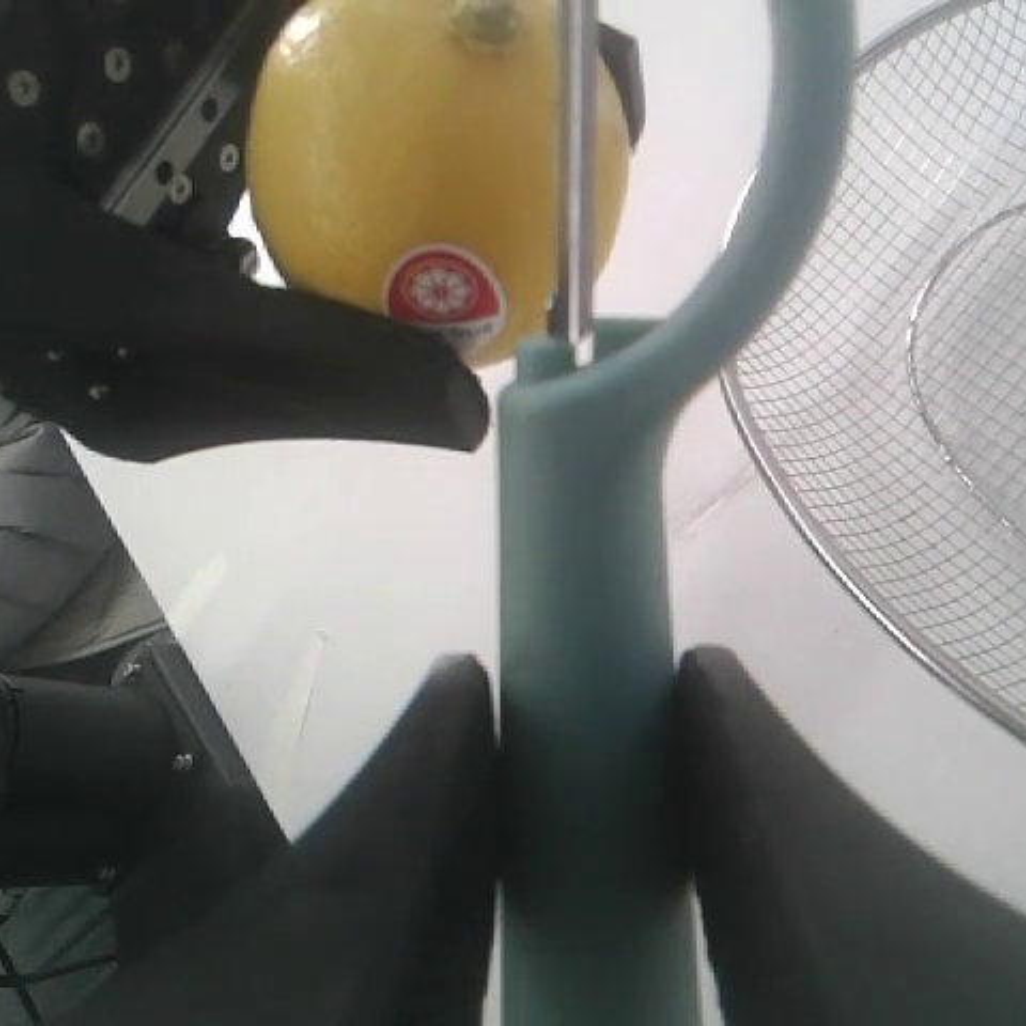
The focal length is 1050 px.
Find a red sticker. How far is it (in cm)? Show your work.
Position in the image: (443, 289)
Endpoints: (396, 267), (502, 321)
Size in pixels = √((502 − 396)² + (321 − 267)²) = 119 px
True size ≈ 1.8 cm
Depth = focal length × true size / size in pixels = 1050 × 1.8 / 119 = 15.9 cm
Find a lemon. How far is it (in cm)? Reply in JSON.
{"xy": [405, 116], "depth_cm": 14.8}
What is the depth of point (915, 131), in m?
0.404
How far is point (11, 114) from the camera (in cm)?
15.9
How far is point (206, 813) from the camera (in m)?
0.500
